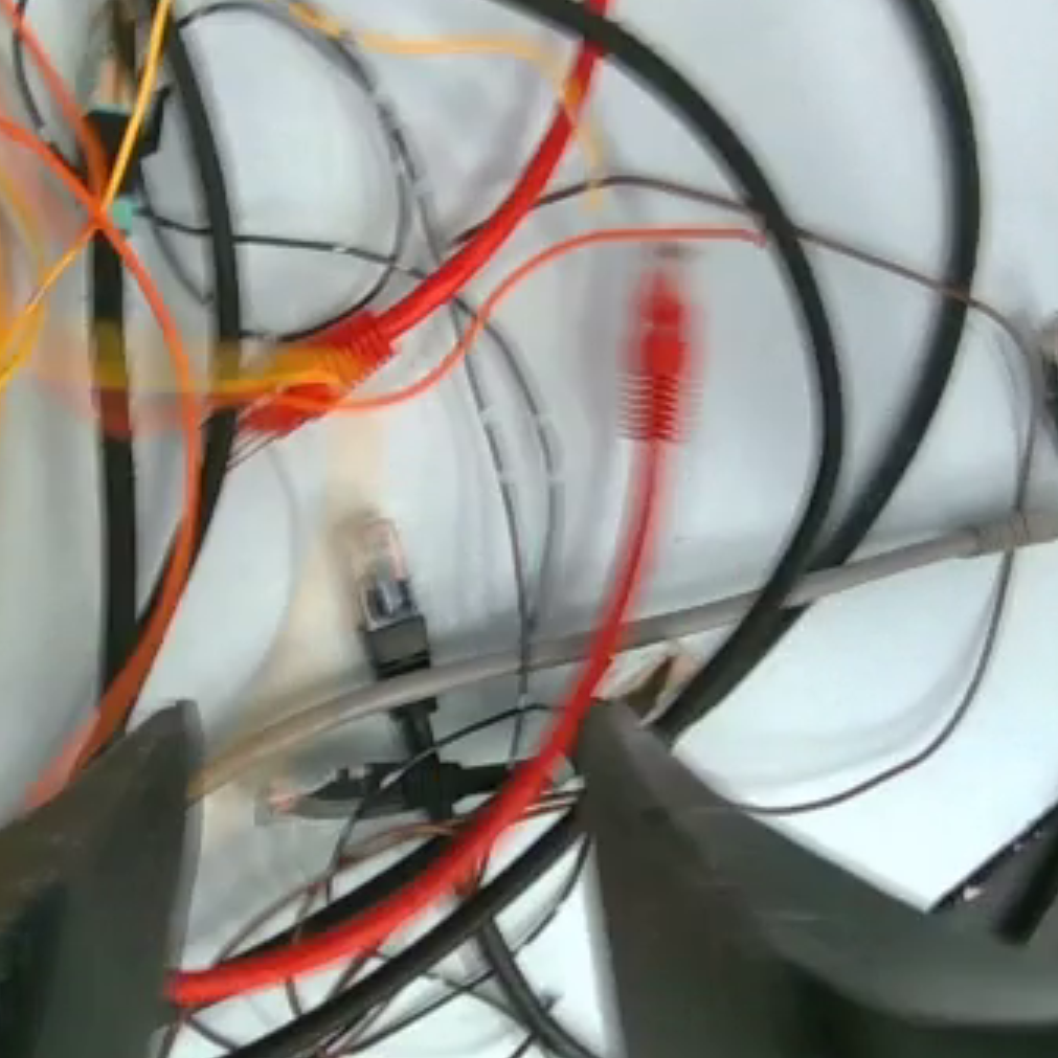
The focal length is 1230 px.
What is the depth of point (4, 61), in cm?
22.0
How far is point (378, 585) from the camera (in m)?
0.260
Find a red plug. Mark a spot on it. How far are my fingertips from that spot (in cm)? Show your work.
Where the fingertips would meet: at (384, 736), depth ≈ 14.9 cm
Red plug: at (657, 343), depth ≈ 27.3 cm
Forward = object depth - fingertip depth = 27.3 - 14.9 = 12.4 cm
Right of the fingertips ≈ 5.9 cm
Down from the fingertips ≈ -7.2 cm
Straight-line distance = √(forward² + right² + down²) = √(12.4² + 5.9² + (-7.2)²) = 15.5 cm
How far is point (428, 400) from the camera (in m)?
0.260
